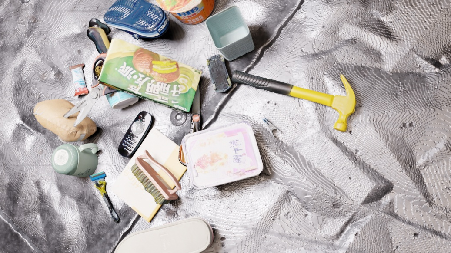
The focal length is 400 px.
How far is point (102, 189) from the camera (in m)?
1.060
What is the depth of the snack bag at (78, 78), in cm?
116.6
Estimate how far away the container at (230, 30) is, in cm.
99.6
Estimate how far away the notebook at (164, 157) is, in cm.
104.8
